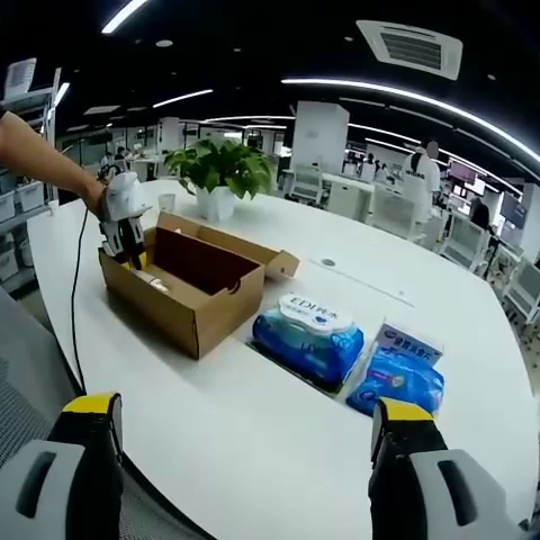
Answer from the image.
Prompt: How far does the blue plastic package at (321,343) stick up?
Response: 7.1 cm.

